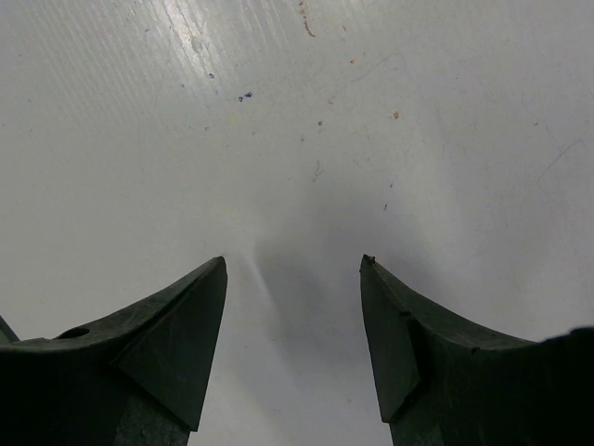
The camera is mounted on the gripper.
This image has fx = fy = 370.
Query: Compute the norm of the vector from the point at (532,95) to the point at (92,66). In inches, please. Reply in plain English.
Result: Straight-line distance, the point at (532,95) to the point at (92,66): 7.2 in.
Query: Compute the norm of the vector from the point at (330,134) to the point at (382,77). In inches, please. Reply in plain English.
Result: Straight-line distance, the point at (330,134) to the point at (382,77): 1.2 in.
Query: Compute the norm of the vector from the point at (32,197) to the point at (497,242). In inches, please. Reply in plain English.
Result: Straight-line distance, the point at (32,197) to the point at (497,242): 8.8 in.
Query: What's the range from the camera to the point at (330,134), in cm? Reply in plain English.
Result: The point at (330,134) has a depth from the camera of 15.6 cm.
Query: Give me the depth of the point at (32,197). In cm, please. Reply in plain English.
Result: The distance between the lens and the point at (32,197) is 17.6 cm.
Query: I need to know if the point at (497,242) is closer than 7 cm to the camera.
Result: nope
